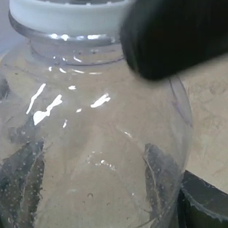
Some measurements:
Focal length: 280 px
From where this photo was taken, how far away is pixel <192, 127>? 485 millimetres from the camera.
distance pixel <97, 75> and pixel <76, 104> Around 9 millimetres.
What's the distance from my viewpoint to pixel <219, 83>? Approximately 556 millimetres.
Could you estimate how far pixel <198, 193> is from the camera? Estimated at 86 millimetres.
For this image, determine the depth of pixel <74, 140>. Close to 68 millimetres.
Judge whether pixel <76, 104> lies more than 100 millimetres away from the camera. No.
